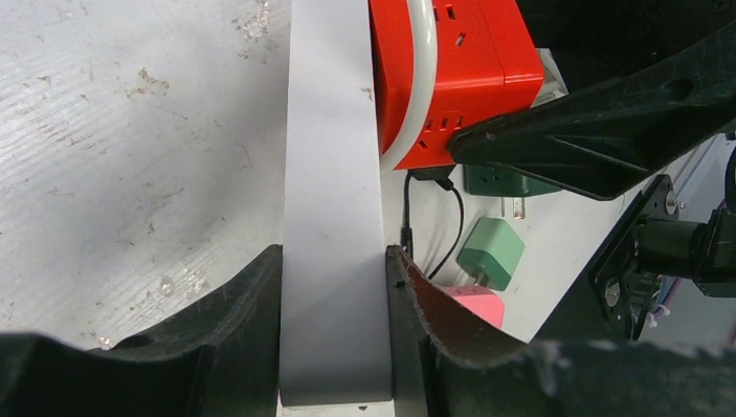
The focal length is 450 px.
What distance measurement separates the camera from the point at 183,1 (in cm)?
23.3

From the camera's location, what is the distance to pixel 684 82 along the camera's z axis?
15.5 centimetres

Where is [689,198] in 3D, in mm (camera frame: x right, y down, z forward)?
(431, -13, 617)

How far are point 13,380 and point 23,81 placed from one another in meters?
0.217

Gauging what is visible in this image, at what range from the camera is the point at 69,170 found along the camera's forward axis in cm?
20.8

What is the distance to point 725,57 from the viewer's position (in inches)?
5.76

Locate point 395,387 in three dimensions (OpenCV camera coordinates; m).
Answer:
(0.007, 0.048, 0.122)

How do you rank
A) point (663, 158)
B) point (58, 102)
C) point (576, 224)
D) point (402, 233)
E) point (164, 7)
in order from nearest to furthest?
point (663, 158) → point (58, 102) → point (164, 7) → point (402, 233) → point (576, 224)

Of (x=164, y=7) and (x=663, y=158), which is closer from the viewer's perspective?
(x=663, y=158)

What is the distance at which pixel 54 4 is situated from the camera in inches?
7.88

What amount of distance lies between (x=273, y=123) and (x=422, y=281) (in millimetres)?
187

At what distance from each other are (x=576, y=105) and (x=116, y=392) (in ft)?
0.561

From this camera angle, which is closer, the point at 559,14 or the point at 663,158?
the point at 663,158

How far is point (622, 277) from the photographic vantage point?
50.7 cm

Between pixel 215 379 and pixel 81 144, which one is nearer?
pixel 215 379

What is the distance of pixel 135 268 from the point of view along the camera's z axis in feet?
0.747

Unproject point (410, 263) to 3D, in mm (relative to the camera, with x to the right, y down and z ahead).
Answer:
(11, 15, 122)

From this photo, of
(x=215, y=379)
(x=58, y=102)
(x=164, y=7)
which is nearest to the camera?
(x=215, y=379)

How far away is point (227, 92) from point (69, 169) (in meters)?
0.088

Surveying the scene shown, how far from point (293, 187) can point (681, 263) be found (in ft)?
1.593

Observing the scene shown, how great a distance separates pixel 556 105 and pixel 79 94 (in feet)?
0.696

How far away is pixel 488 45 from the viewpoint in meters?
0.170

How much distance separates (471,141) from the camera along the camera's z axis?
183 millimetres
